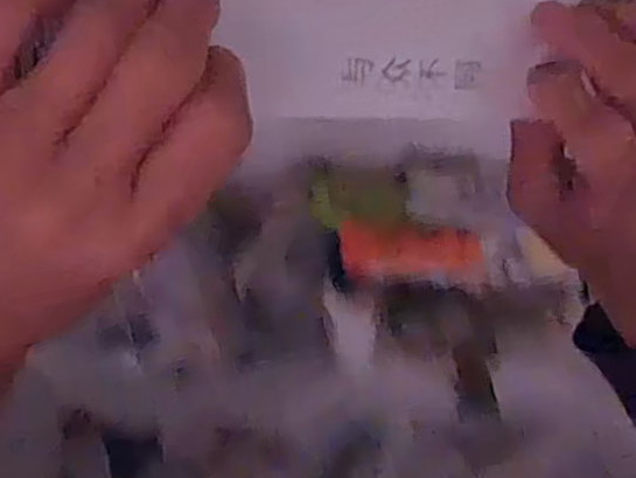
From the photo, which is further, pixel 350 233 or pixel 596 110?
pixel 350 233

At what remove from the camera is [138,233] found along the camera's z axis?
20.9 centimetres

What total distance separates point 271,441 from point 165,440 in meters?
0.104

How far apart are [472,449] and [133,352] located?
396 millimetres

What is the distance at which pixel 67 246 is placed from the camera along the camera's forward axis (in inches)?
8.12

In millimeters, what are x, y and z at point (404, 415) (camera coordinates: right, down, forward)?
(95, 190, 843)

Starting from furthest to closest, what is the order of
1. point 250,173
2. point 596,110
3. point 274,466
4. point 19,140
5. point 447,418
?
point 447,418
point 274,466
point 250,173
point 596,110
point 19,140

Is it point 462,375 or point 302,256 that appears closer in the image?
point 302,256

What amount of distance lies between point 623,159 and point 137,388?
0.532 metres

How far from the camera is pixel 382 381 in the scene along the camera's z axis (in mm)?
837

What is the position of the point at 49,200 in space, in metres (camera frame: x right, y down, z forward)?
(-0.068, -0.010, 0.202)

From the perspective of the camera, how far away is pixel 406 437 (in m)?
0.840

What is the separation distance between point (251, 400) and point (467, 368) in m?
0.216

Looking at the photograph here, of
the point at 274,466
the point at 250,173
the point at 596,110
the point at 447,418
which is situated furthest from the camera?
the point at 447,418

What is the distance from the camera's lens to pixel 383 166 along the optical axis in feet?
2.226

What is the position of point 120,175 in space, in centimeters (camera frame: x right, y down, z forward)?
(-5.0, -1.6, 20.0)

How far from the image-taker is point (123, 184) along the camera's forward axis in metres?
0.201

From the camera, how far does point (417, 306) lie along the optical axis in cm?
83.7

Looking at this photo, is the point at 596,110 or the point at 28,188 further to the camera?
the point at 596,110

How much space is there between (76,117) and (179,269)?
46.8cm

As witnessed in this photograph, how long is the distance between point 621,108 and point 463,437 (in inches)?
26.55

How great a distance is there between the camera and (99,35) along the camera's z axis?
19.6 cm

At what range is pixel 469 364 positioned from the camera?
0.773 meters
